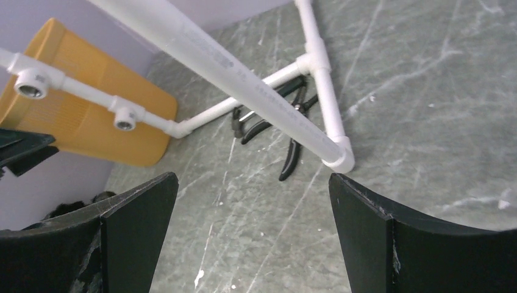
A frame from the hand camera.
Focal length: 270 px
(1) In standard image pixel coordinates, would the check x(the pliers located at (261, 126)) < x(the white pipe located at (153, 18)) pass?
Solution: no
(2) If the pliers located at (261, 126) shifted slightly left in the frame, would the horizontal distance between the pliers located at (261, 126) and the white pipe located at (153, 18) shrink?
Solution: yes
